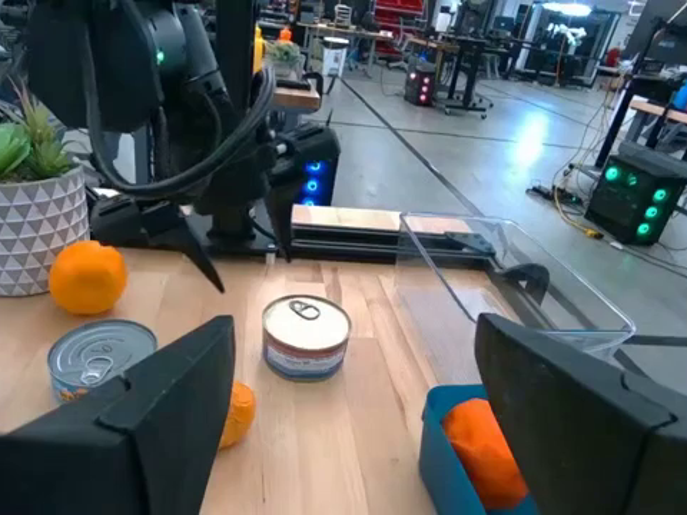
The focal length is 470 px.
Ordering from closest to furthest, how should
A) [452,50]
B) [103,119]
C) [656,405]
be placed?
1. [656,405]
2. [103,119]
3. [452,50]

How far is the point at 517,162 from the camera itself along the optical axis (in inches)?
174.58

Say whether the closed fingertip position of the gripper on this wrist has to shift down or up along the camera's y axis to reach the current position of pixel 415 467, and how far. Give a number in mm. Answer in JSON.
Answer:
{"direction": "down", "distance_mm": 148}

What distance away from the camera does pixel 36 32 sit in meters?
0.212

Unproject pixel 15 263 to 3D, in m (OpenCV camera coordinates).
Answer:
(-0.334, 0.007, 0.451)

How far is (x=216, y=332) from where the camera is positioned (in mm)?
93

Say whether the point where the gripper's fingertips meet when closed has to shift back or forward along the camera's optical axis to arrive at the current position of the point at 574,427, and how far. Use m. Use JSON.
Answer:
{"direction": "back", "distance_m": 0.034}

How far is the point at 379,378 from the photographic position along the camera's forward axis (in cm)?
45.5

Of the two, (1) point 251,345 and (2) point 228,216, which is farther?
(2) point 228,216

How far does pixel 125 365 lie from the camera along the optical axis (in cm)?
37.5

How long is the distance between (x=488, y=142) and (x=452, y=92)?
52.33 inches

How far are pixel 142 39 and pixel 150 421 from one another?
21.2 centimetres

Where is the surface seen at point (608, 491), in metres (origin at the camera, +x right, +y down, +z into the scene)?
(0.038, 0.033, 0.069)

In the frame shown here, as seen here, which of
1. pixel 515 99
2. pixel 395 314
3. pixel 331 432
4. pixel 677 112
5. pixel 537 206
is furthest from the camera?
pixel 515 99

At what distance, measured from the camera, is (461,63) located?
19.243 feet

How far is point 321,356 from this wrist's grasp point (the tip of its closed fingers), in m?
0.323

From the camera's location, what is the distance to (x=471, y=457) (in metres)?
0.321

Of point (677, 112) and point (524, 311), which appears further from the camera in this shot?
point (677, 112)

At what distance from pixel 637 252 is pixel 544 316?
2937 millimetres

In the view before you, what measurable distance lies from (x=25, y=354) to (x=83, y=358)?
0.267ft

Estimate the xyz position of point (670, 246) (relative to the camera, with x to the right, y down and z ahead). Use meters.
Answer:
(2.139, -0.071, 3.160)

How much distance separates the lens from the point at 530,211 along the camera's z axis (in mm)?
3386

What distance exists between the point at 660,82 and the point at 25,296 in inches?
153.11

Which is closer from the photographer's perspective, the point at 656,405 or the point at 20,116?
the point at 656,405

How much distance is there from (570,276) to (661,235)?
10.934ft

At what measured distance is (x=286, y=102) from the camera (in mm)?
1667

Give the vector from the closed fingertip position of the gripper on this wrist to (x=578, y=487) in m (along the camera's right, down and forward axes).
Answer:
(0.033, 0.019, -0.035)
